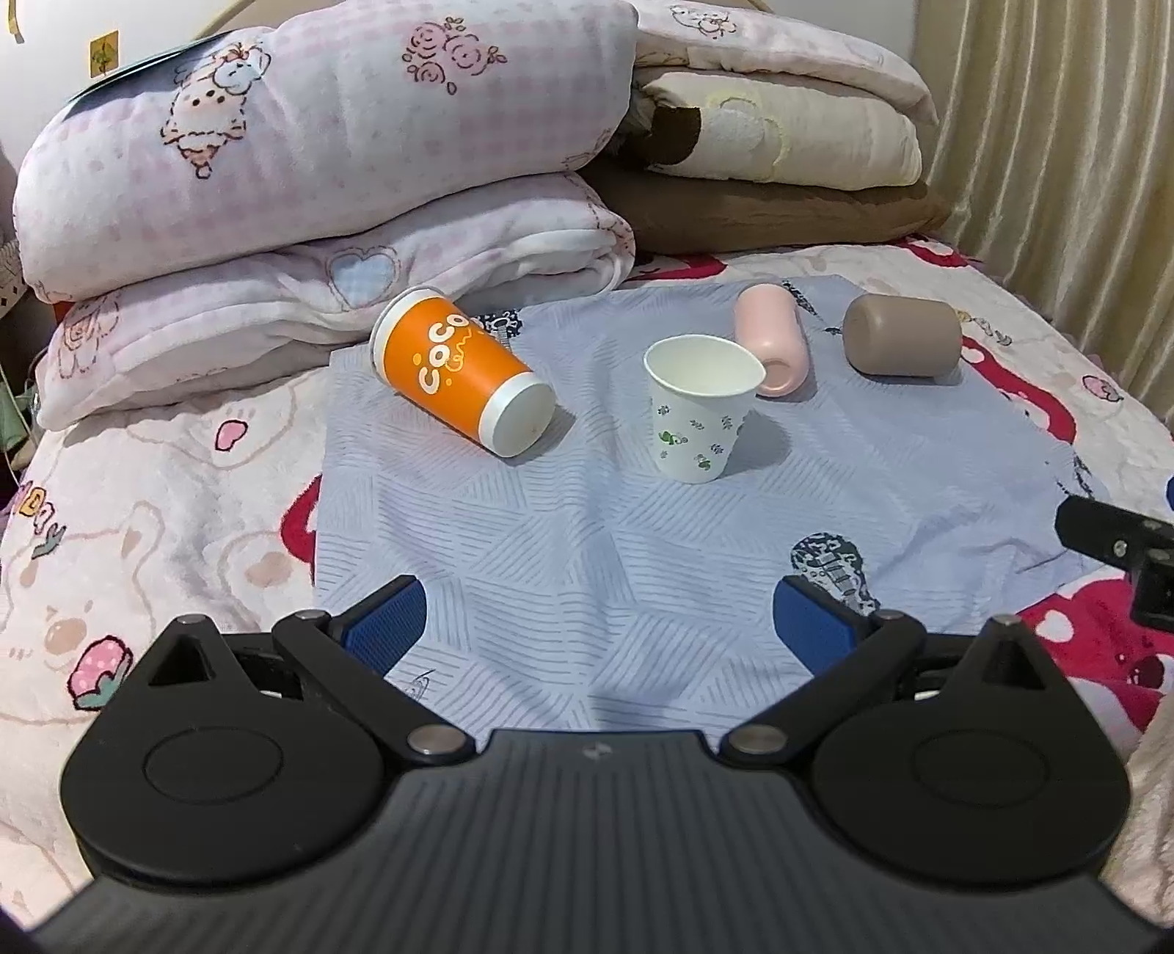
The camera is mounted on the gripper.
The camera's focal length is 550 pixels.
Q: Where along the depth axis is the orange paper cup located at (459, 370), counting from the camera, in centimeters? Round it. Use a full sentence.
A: Looking through the camera, the orange paper cup located at (459, 370) is about 36 cm away.
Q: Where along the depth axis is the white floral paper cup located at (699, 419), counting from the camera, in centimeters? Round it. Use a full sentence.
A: Looking through the camera, the white floral paper cup located at (699, 419) is about 32 cm away.
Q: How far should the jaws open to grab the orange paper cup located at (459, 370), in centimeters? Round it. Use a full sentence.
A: The width across the orange paper cup located at (459, 370) works out to 7 cm.
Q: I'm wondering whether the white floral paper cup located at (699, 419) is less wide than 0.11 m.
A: Yes
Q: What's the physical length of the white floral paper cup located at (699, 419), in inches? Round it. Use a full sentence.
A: End to end, the white floral paper cup located at (699, 419) spans about 4 in.
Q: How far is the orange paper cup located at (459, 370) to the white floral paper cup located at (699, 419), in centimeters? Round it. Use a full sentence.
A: The vector from the orange paper cup located at (459, 370) to the white floral paper cup located at (699, 419) has a length of 16 cm.
